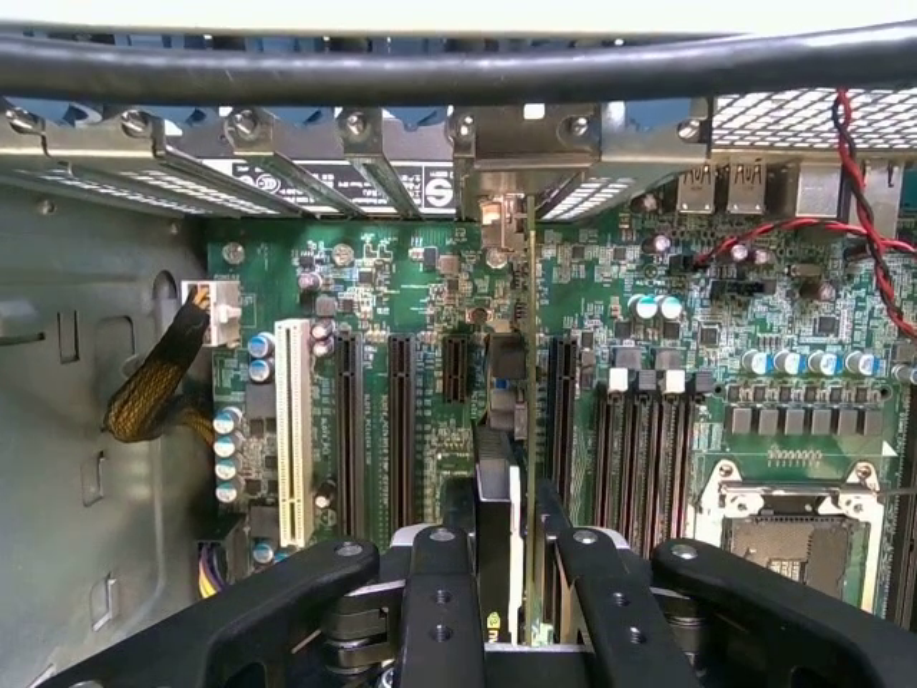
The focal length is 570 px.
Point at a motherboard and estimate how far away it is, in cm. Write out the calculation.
Location: (721, 404)
Endpoints: (214, 372), (907, 421)
Size in pixels = √((907 - 214)² + (421 - 372)²) = 695 px
Real size ≈ 27.4 cm
Depth = focal length × real size / size in pixels = 570 × 27.4 / 695 = 22.5 cm
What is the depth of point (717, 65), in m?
0.07
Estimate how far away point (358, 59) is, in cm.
6.9
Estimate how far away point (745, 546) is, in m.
0.23
